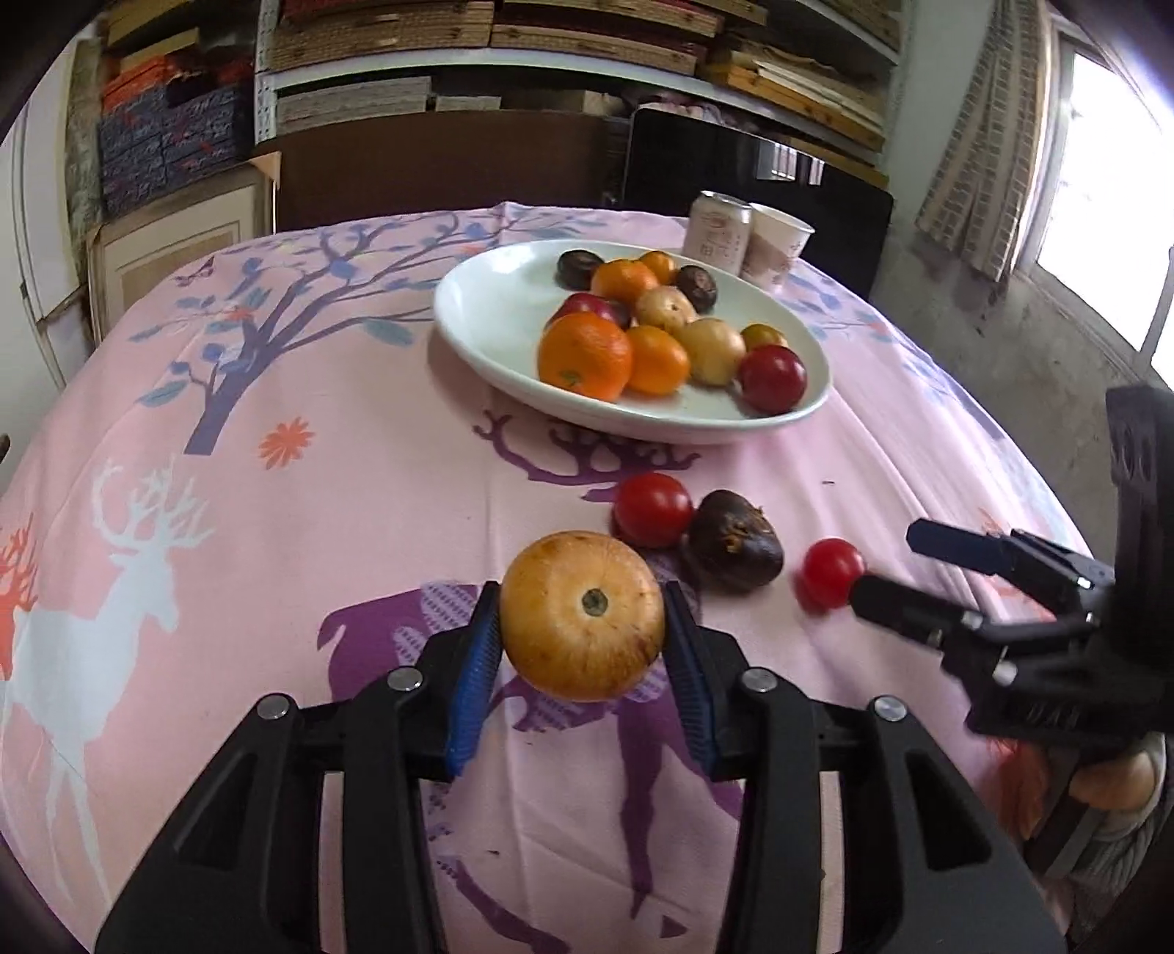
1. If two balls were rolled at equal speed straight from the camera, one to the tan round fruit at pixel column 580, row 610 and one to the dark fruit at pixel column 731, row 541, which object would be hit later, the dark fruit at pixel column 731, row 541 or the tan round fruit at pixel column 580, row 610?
the dark fruit
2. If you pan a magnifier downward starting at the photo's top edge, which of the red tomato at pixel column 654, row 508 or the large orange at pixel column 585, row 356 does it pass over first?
the large orange
